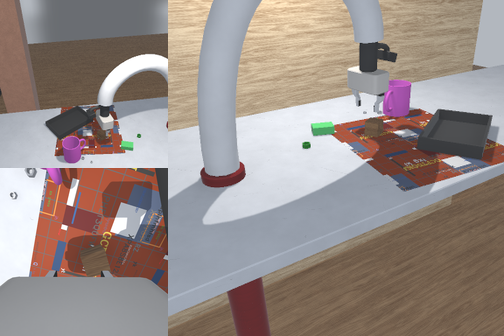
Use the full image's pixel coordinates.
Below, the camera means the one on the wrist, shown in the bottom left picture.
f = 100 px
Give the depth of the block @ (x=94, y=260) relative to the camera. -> around 14.9 centimeters
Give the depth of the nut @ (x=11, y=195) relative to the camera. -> around 15.1 centimeters
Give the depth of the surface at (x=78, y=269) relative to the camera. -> around 19.2 centimeters
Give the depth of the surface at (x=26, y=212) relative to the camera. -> around 16.2 centimeters
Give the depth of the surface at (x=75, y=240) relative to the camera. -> around 17.7 centimeters
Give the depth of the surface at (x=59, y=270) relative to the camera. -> around 19.1 centimeters
